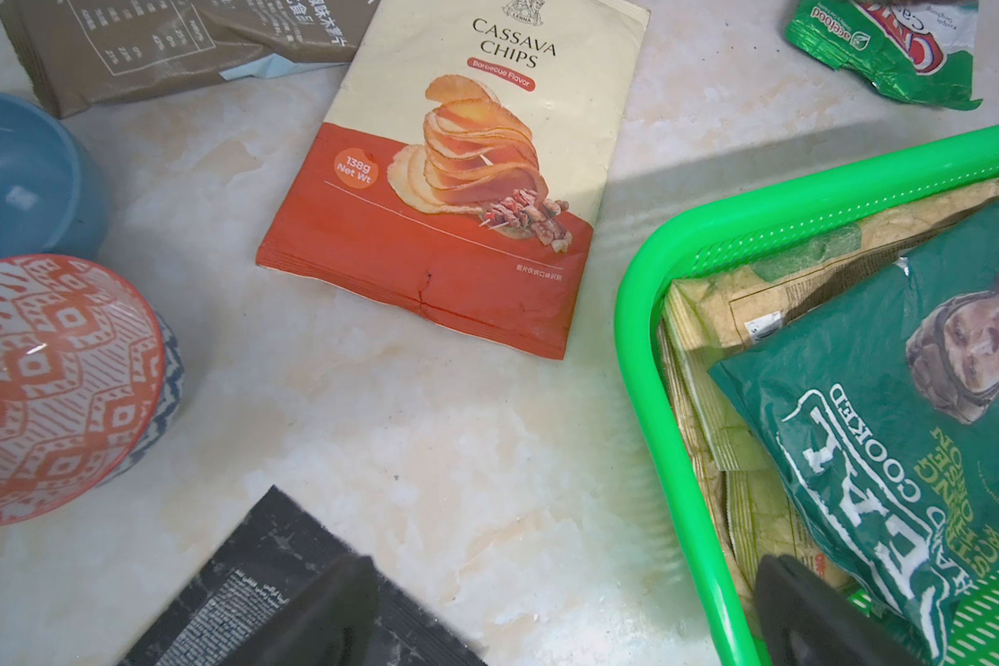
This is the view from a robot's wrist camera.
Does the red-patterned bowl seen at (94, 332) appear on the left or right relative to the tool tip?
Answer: Confirmed: left.
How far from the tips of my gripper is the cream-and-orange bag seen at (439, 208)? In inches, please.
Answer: roughly 8.9 in
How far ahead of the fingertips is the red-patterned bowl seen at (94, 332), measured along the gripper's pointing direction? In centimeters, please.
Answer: 10.7 cm from the fingertips.
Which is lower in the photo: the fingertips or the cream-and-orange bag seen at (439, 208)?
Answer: In the photo, the fingertips appear lower than the cream-and-orange bag seen at (439, 208).
